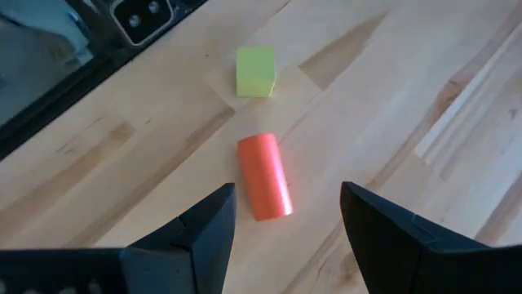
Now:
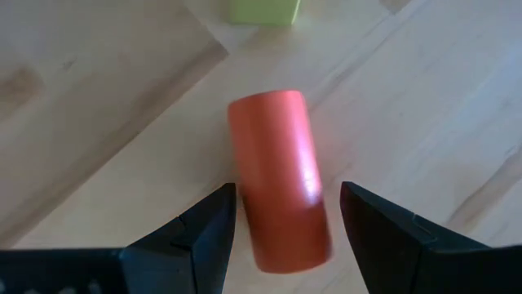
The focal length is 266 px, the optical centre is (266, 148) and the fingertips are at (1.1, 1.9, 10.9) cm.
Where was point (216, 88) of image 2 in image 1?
[229, 132]
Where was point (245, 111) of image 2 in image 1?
[246, 145]
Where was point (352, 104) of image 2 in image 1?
[302, 138]
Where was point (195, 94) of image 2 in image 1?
[217, 136]
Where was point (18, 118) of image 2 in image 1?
[120, 151]
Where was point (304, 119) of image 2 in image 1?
[276, 148]
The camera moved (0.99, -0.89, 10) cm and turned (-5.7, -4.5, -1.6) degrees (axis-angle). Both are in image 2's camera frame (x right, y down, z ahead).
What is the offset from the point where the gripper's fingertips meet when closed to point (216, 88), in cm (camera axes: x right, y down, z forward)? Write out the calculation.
Match in image 1: (229, 132)
Lens distortion: small
With the camera's turn undone = (229, 132) rotated by (5.7, 4.5, 1.6) degrees = (251, 105)
Parallax in x = 251 - 216 = 35 px
Pixels from centre = 251 - 266 = -15 px
Depth = (focal length * move right - pixels from centre * move ahead) / parallax = (266 * 0.99 - (-15) * 10) / 35 = (263.34 - (-150)) / 35 = 413.34 / 35 = 11.8 cm
Right of the camera = (x - centre x) * depth / focal length = (216 - 266) * 11.8 / 266 = -2.2 cm
Down from the camera = (y - centre y) * depth / focal length = (88 - 148) * 11.8 / 266 = -2.7 cm
From the fingertips = (right, down, depth) - fingertips = (-2.2, -2.7, 11.8) - (1.1, 1.9, 10.9) = (-3.3, -4.6, 0.9) cm
Between the fingers? no
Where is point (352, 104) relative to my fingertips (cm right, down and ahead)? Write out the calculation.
Match in image 1: (302, 138)
Lens distortion: small
With the camera's turn undone = (302, 138) rotated by (5.7, 4.5, 1.6) degrees = (325, 112)
Parallax in x = 325 - 352 = -27 px
Pixels from centre = 325 - 266 = 59 px
Depth = (focal length * move right - pixels from centre * move ahead) / parallax = (266 * 0.99 - 59 * 10) / (-27) = (263.34 - 590) / (-27) = -326.66 / (-27) = 12.1 cm
Right of the camera = (x - centre x) * depth / focal length = (352 - 266) * 12.1 / 266 = 3.9 cm
Down from the camera = (y - centre y) * depth / focal length = (104 - 148) * 12.1 / 266 = -2.0 cm
From the fingertips = (right, down, depth) - fingertips = (3.9, -2.0, 12.1) - (1.1, 1.9, 10.9) = (2.8, -3.9, 1.2) cm
Between the fingers? no
